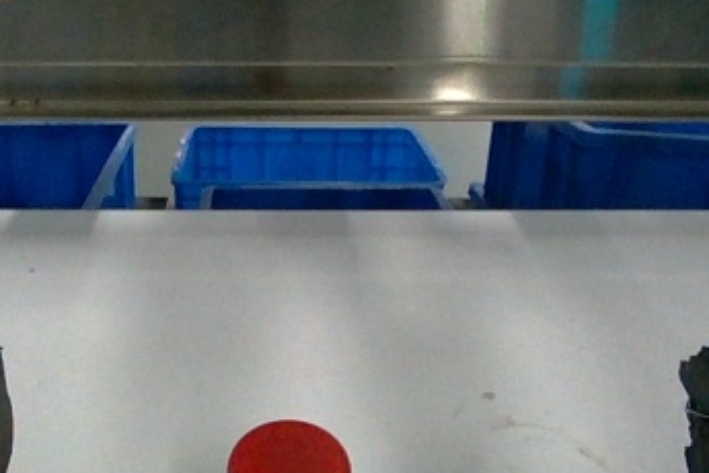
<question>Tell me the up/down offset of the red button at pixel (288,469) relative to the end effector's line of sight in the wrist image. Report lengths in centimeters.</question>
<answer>12.8 down</answer>
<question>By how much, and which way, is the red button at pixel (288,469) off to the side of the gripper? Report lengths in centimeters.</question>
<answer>0.1 to the left</answer>
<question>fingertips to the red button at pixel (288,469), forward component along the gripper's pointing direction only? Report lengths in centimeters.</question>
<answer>10.8</answer>
